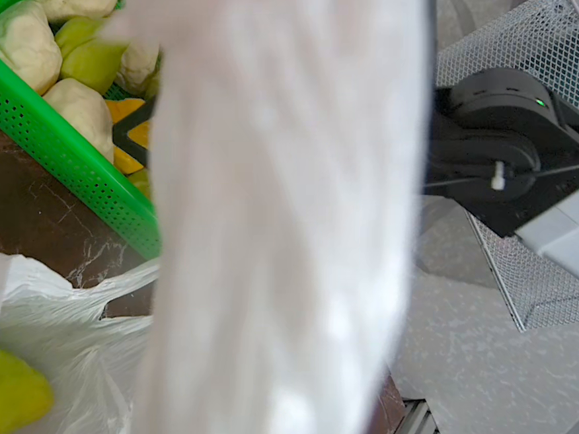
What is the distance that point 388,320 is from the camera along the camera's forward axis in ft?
0.264

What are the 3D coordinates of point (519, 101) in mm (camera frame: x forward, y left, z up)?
(271, -113, 57)

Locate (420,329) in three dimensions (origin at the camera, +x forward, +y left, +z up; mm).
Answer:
(838, -201, -173)

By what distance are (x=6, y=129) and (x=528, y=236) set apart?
0.377 m

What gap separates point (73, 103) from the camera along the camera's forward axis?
340mm

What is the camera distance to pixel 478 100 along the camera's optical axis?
0.910 feet

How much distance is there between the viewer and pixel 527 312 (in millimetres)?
674

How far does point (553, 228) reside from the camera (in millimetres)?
287

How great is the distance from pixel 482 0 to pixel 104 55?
1.836ft

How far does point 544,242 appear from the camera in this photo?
0.959 ft

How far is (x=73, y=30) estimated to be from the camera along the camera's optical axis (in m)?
0.375

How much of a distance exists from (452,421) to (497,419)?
0.065m

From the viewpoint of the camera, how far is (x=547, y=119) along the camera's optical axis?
0.264 meters

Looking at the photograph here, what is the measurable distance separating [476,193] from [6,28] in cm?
34.9

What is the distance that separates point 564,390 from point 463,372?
0.120m

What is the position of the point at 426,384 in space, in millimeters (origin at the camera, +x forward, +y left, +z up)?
(852, -213, -261)

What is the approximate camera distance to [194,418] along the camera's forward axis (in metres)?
0.068
